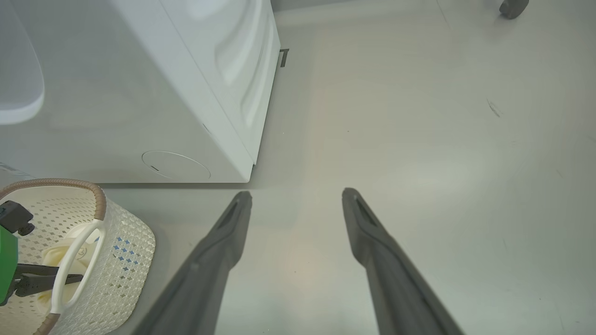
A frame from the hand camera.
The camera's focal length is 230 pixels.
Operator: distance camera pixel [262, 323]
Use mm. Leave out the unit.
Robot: 321
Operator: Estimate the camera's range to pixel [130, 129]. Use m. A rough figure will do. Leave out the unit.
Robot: 0.30
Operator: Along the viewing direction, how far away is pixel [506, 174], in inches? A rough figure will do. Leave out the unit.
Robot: 15
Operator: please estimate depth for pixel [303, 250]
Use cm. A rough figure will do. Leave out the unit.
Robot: 37
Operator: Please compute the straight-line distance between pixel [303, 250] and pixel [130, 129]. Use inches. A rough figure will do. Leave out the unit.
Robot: 12
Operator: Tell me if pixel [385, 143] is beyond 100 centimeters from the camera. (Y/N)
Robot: N
